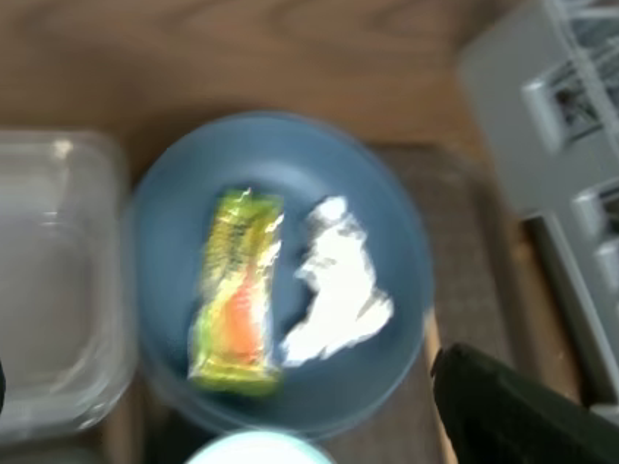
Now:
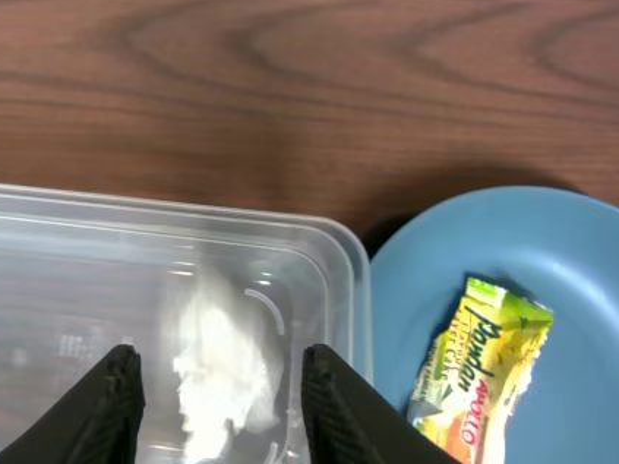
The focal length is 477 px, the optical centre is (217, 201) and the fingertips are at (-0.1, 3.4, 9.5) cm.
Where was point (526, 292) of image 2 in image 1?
[264, 189]
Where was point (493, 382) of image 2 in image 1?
[254, 259]
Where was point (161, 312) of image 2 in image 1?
out of view
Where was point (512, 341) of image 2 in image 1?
[260, 227]
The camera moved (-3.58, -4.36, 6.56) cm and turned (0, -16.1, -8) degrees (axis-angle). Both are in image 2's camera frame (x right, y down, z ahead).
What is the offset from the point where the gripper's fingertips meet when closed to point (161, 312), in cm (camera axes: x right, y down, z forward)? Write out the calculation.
Match in image 1: out of view, so can't triangulate
Depth by eye: about 26.5 cm
Right of the camera = (x - centre x) * depth / focal length = (161 - 217) * 26.5 / 477 = -3.1 cm
Down from the camera = (y - centre y) * depth / focal length = (312 - 201) * 26.5 / 477 = 6.2 cm
Offset = (right, down, depth) - fingertips = (-3.1, 6.2, 26.5) - (-0.1, 3.4, 9.5) = (-3.0, 2.8, 17.0) cm
Would the fingertips close on that exact spot? no
